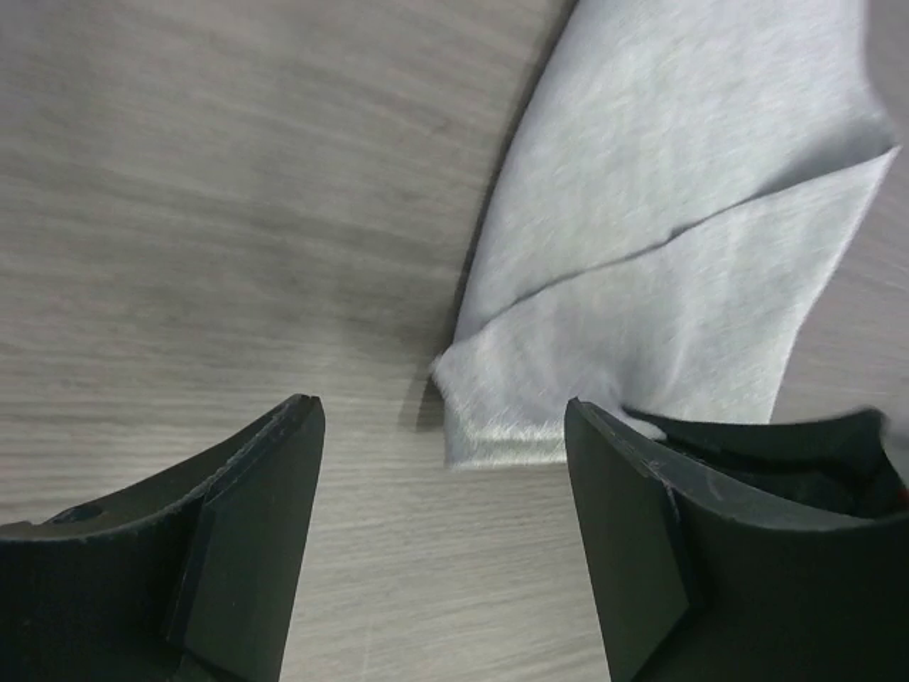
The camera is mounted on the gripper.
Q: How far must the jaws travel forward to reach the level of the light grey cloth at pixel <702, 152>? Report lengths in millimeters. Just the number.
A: 161
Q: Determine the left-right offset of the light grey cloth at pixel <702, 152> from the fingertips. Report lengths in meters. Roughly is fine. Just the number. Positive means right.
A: 0.12
